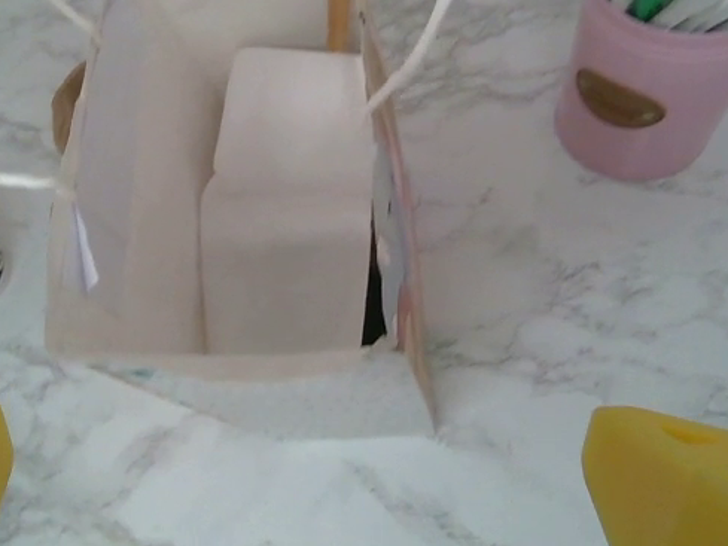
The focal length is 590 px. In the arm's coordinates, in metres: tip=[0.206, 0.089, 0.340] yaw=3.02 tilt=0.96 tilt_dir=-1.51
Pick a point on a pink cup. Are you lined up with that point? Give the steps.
Pink cup: at (648, 91)
Spot straight below the gripper: (427, 505)
Error right in the picture ≈ 0.157 m
Error up in the picture ≈ 0.212 m
Picture right, in the arm's axes = (cos(yaw), sin(yaw)) = (cos(3.02), sin(3.02)) = (-0.993, 0.121)
Picture up, in the arm's axes = (-sin(yaw), cos(yaw)) = (-0.121, -0.993)
Move = error right * picture right + error up * picture up = 0.157 * (-0.993, 0.121) + 0.212 * (-0.121, -0.993) = (-0.182, -0.192) m
New position = tip + move = (0.206, 0.089) + (-0.182, -0.192) = (0.024, -0.103) m
Distance to move = sqrt((-0.182)^2 + (-0.192)^2) = 0.265 m
Lined up (within 0.02 m)? 0.265 >= 0.02, so no
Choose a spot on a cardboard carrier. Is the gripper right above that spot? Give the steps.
Cardboard carrier: at (219, 280)
Spot straight below the gripper: (427, 505)
Error right in the picture ≈ -0.091 m
Error up in the picture ≈ 0.106 m
Picture right, in the arm's axes = (cos(yaw), sin(yaw)) = (cos(3.02), sin(3.02)) = (-0.993, 0.121)
Picture up, in the arm's axes = (-sin(yaw), cos(yaw)) = (-0.121, -0.993)
Move = error right * picture right + error up * picture up = -0.091 * (-0.993, 0.121) + 0.106 * (-0.121, -0.993) = (0.078, -0.116) m
New position = tip + move = (0.206, 0.089) + (0.078, -0.116) = (0.284, -0.027) m
Distance to move = sqrt(0.078^2 + (-0.116)^2) = 0.140 m
Lined up (within 0.02 m)? 0.140 >= 0.02, so no
